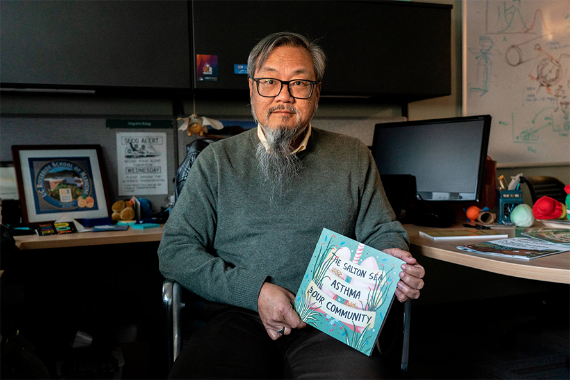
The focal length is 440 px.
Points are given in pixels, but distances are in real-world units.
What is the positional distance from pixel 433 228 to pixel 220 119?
3.98 ft

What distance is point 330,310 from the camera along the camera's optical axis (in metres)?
1.09

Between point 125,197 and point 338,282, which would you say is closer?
point 338,282

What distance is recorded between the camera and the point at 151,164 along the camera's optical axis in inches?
88.0

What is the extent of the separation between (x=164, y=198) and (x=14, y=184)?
67 centimetres

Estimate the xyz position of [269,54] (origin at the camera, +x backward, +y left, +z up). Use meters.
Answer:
(-1.33, 0.05, 0.41)

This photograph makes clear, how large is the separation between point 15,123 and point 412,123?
1832 mm

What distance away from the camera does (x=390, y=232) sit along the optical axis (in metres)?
1.31

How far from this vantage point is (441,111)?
8.98 feet

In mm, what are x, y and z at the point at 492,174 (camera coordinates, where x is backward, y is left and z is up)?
(-1935, -919, 68)

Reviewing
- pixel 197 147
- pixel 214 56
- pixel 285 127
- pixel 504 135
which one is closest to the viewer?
pixel 285 127

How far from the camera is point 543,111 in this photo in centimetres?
291

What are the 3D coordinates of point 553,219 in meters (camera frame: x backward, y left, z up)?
(-1.70, -1.04, -0.11)

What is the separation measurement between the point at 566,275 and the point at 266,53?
988mm

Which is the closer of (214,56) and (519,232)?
(519,232)

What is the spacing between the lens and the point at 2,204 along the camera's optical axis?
6.24ft

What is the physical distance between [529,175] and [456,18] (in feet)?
3.74

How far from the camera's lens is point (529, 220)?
1.69 metres

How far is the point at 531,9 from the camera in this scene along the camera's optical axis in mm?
2818

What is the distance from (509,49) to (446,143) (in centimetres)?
135

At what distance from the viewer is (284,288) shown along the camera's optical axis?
1.24 m

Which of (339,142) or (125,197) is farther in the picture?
(125,197)

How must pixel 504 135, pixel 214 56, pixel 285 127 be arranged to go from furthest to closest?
pixel 504 135, pixel 214 56, pixel 285 127
